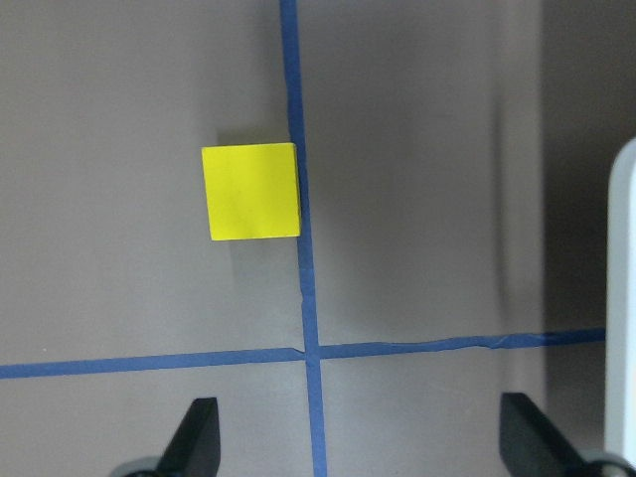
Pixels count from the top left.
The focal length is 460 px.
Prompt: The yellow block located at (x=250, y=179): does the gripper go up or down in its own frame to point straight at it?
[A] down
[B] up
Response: [B] up

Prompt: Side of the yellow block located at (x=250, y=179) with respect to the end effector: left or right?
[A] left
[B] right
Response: [A] left

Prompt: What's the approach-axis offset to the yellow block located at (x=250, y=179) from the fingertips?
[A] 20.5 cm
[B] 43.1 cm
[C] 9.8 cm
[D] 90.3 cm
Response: [C] 9.8 cm

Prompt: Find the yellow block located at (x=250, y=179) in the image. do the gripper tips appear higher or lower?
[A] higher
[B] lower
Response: [B] lower

